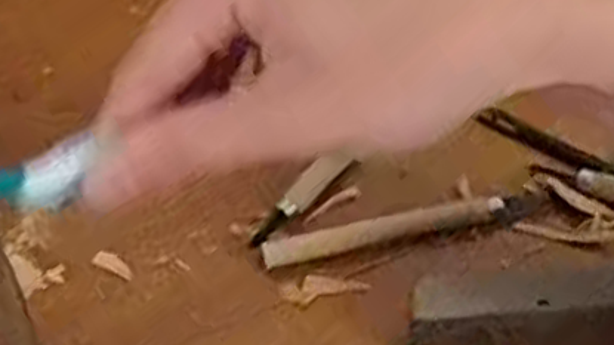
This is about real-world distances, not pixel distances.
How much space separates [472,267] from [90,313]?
0.523ft

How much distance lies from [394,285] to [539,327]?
65 mm

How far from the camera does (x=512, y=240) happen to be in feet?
1.409

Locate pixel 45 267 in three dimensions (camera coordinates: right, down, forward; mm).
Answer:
(-112, 41, 441)

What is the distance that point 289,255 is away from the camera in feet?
1.424

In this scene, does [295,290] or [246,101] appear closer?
[246,101]

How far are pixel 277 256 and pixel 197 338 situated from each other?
49mm

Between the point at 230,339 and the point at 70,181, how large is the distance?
0.153 m

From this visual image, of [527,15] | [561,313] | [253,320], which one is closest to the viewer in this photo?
[527,15]

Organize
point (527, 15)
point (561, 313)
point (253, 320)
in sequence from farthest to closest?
point (253, 320) → point (561, 313) → point (527, 15)

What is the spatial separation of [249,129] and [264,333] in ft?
0.517

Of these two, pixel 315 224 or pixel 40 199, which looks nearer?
pixel 40 199

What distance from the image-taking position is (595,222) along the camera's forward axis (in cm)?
43.0

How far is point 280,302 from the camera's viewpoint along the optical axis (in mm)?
419

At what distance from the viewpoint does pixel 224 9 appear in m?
0.266

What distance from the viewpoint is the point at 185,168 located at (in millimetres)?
275

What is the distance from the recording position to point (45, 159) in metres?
0.281

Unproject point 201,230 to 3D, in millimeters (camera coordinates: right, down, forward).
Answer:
(-46, 25, 450)

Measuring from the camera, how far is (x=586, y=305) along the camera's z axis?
0.379 metres

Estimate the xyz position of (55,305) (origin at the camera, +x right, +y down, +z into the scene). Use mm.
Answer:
(-105, 55, 427)

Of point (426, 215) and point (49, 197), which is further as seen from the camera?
point (426, 215)

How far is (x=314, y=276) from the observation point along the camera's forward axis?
0.425 metres

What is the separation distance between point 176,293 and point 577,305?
6.46 inches
